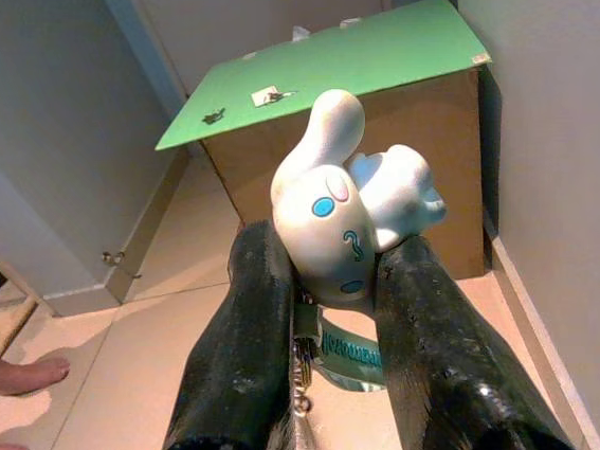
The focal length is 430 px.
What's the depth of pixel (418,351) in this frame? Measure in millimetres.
Depth: 63 mm.
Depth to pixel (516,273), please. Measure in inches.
31.3 in or so.
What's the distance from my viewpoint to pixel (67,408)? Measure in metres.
1.031 m.
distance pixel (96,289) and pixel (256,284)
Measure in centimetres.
That's roughly 129.3 cm.
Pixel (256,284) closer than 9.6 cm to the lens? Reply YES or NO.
YES.
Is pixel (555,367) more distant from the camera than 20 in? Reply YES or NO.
YES.
